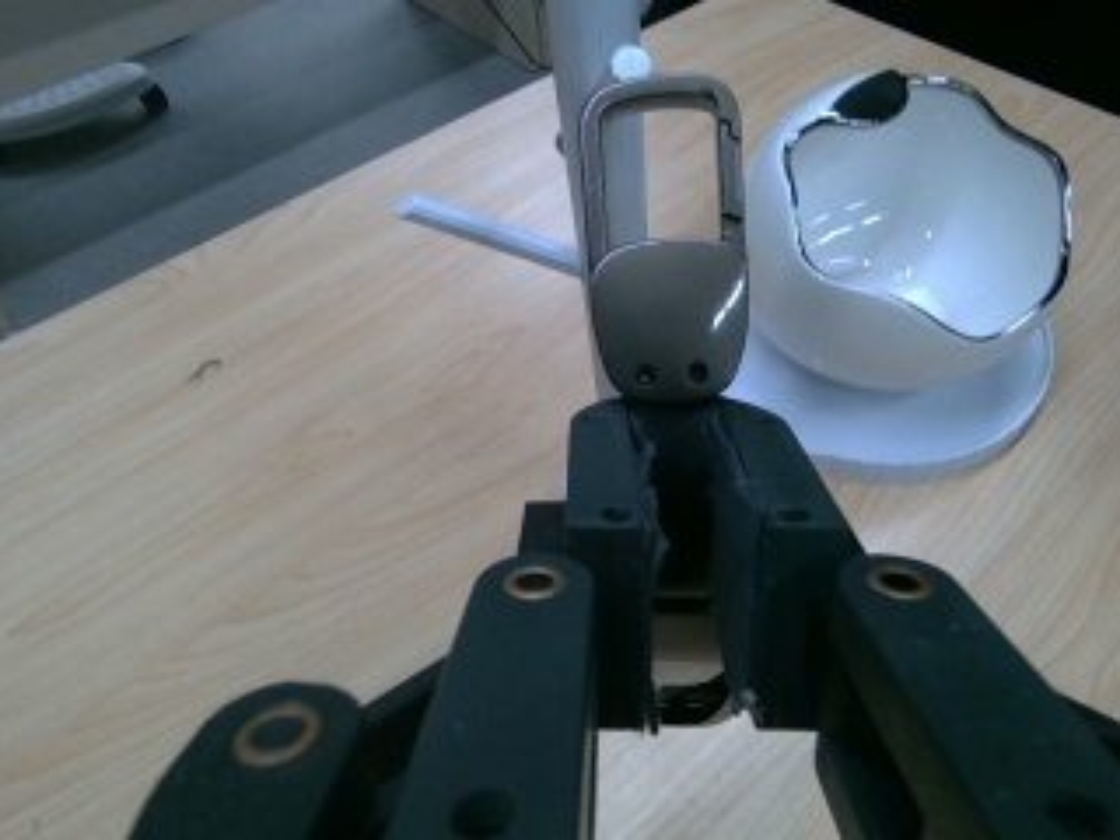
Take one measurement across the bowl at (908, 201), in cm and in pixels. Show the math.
Physical span ~ 12.2 cm
Edge pixels: (908, 75), (908, 386)
Span in the image = 386 - 75 = 311 px
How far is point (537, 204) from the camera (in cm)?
45.0
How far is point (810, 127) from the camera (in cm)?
29.2
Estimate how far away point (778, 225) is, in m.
0.283
